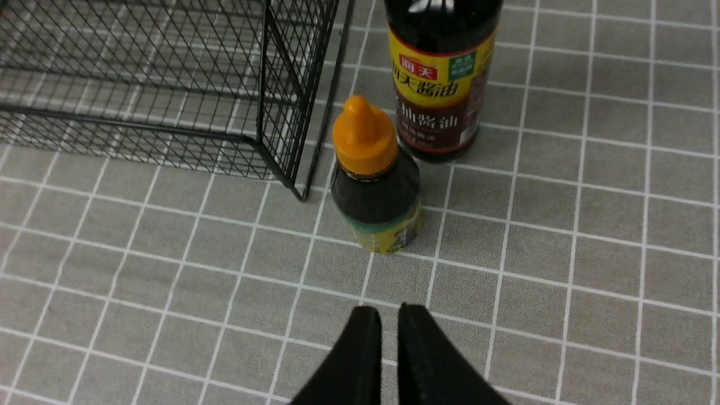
what is distance of pixel 2,331 to the camera
Maybe 40.5 centimeters.
How far does the camera sit from pixel 611,170?
Maybe 39.8 centimeters.
Give the depth of pixel 265,226 relative to the camera.
41.2 centimeters, roughly.
I want the one farther from the camera, pixel 472,153 or pixel 113,61.
Pixel 113,61, by depth.
